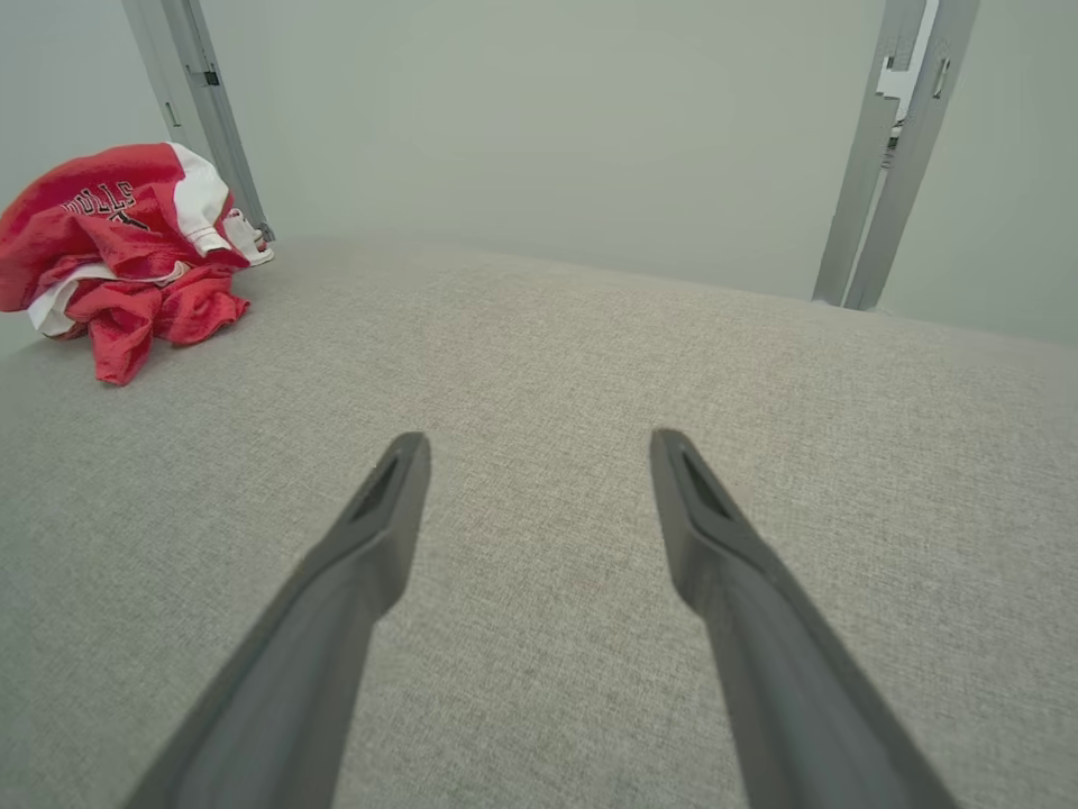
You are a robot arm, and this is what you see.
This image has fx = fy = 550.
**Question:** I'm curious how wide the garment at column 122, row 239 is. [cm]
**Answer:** Approx. 16.6 centimeters.

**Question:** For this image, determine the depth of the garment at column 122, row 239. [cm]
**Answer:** Approx. 37.7 centimeters.

